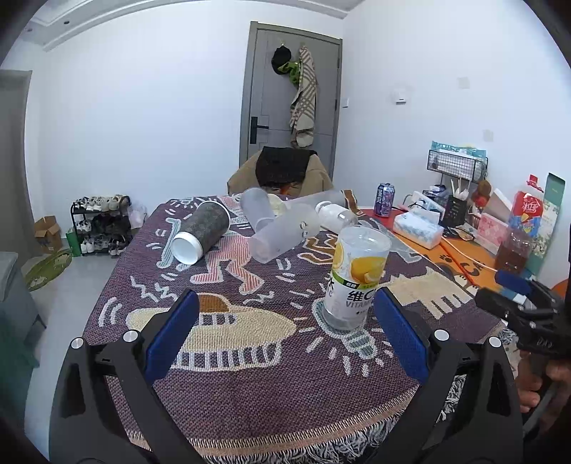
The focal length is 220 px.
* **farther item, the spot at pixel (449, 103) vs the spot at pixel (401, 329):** spot at pixel (449, 103)
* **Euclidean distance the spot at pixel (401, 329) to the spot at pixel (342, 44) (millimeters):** 2420
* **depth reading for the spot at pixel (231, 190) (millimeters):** 1236
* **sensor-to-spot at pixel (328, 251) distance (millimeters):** 474
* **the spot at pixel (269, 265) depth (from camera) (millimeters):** 415
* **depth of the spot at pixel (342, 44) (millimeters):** 1537
